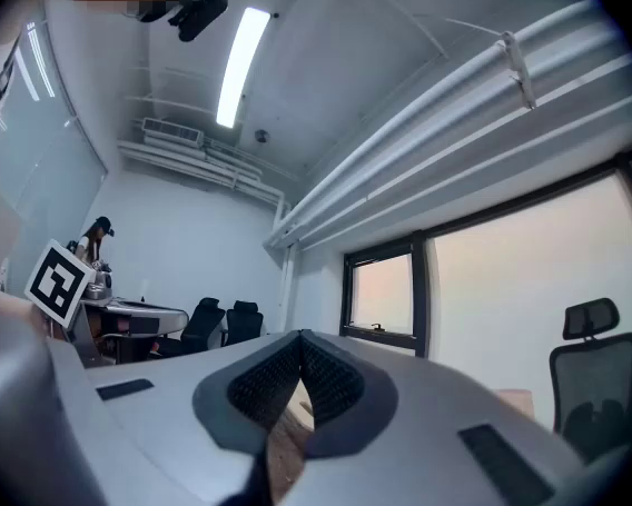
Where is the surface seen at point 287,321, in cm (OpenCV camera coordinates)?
(-37.6, 94.1, 217.1)

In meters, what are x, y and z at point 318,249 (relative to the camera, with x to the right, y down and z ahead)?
(0.036, -0.041, 2.123)

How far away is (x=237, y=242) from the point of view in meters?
2.314

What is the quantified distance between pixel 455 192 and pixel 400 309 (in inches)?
39.49

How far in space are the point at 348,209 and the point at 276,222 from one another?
1.143 m

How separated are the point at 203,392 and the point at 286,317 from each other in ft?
7.221

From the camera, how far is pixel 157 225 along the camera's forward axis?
170.7cm

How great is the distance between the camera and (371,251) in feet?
5.656

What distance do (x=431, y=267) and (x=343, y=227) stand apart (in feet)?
3.042

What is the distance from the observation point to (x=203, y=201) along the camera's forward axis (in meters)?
2.132

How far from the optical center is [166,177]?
185.6 cm

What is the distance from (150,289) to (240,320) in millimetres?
1247

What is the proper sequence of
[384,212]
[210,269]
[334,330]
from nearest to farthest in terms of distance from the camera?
[384,212] < [334,330] < [210,269]

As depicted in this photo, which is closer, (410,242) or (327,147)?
(410,242)

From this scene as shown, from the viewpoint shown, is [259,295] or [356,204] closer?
[356,204]

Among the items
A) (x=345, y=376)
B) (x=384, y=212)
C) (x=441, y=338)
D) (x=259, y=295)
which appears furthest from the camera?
(x=259, y=295)

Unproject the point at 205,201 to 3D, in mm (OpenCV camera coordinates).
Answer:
(-1654, -768, 2151)

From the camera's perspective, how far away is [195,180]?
211.0cm

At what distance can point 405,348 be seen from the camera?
1152mm

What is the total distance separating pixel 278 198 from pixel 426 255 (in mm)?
2150

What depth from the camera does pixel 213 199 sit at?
222.4cm

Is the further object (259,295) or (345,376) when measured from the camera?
(259,295)

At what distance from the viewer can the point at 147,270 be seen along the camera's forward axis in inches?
60.72
